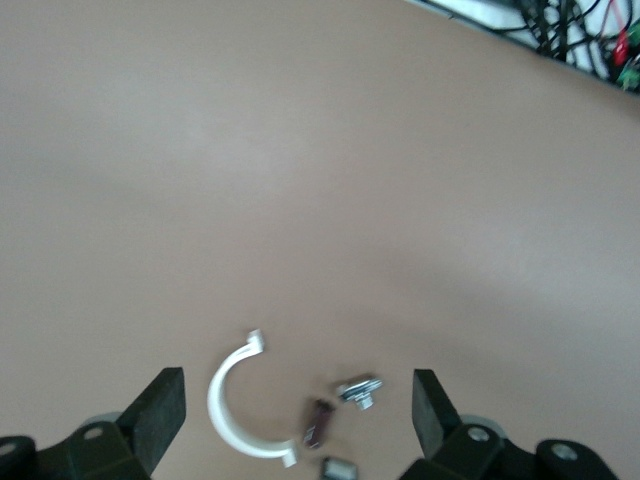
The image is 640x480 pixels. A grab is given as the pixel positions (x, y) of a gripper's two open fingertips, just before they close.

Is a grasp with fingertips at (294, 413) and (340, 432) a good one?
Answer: Yes

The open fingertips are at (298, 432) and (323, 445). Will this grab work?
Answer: Yes

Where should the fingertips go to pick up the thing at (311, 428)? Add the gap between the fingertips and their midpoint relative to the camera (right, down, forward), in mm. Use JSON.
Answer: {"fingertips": [[303, 415], [332, 426]], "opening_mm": 46, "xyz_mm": [-8, 255, 557]}

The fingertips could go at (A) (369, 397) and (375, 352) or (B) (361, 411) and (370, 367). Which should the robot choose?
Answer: B

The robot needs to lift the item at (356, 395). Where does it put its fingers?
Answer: [[351, 370], [368, 413]]

